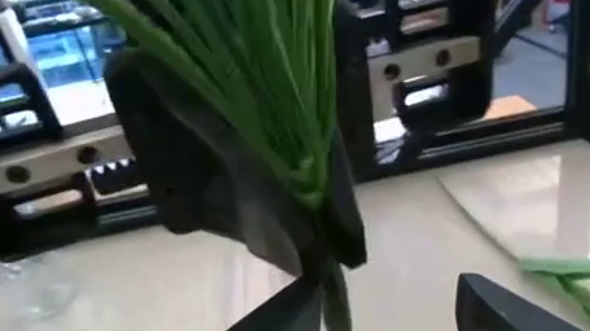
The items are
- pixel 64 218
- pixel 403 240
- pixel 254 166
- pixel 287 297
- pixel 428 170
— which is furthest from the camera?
pixel 428 170

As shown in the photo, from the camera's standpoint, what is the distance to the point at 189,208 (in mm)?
148

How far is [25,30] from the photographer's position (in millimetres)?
3575

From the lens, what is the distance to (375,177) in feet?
1.912

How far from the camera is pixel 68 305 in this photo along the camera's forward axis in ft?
1.585

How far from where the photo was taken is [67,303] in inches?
19.04

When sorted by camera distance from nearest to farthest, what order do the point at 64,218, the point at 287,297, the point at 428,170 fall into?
the point at 287,297, the point at 64,218, the point at 428,170

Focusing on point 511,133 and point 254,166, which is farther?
point 511,133

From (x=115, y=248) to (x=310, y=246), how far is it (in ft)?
1.651

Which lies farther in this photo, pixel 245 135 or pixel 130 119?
pixel 130 119

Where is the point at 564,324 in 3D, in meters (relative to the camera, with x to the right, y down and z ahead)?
(0.043, 0.025, 0.074)

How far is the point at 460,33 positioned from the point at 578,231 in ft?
1.099

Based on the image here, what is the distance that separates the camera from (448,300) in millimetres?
380

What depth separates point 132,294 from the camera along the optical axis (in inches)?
18.83

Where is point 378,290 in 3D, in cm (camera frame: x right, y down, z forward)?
(7.0, 10.5, 41.0)

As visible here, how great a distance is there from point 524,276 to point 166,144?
0.345m

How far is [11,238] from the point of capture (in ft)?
0.510

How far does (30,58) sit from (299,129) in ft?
12.783

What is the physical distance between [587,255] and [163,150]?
1.257 ft

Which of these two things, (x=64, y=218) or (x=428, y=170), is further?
(x=428, y=170)

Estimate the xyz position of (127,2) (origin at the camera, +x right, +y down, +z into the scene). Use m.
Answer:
(-0.029, -0.028, 0.093)

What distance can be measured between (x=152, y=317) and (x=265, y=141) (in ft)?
1.269

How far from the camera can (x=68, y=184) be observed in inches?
6.14
